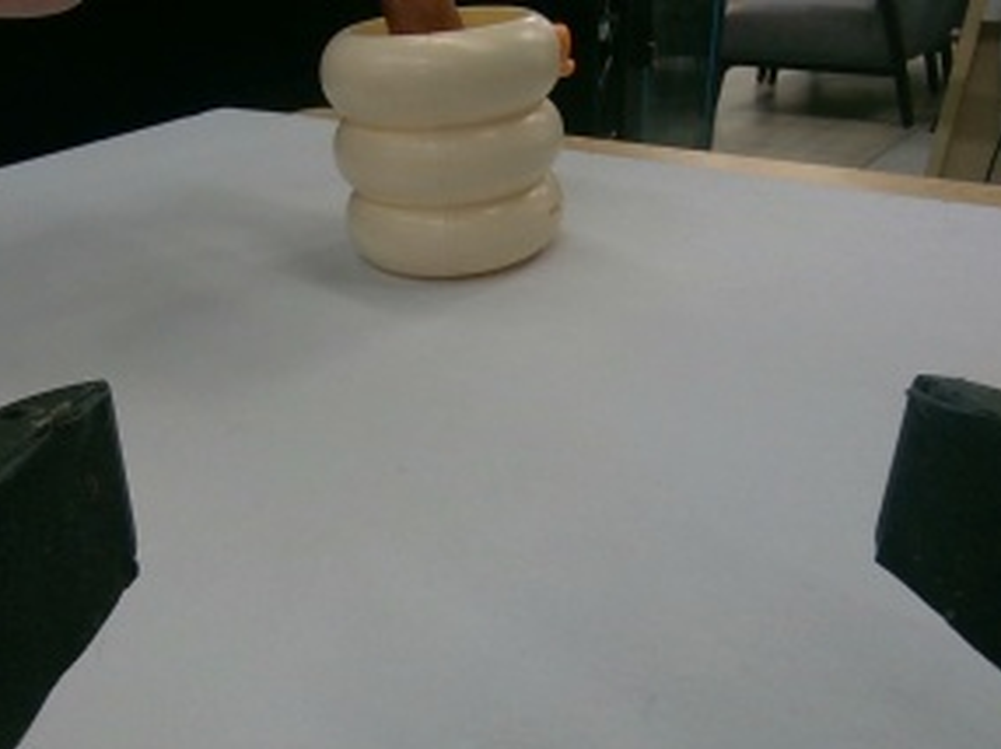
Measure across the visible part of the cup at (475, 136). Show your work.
True span ~ 9.8 cm
Opposite edges: (338, 160), (562, 121)
Span in pixels = sqrt((562 - 338)**2 + (160 - 121)**2) = 227 px
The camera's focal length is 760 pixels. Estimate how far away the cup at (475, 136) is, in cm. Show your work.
Depth = focal length * true span / span in pixels = 760 * 9.8 / 227 = 32.8 cm
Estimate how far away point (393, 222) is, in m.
0.330
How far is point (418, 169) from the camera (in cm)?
31.0
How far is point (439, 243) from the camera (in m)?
0.326
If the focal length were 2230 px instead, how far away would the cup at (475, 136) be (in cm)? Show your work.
Depth = focal length * true span / span in pixels = 2230 * 9.8 / 227 = 96.3 cm
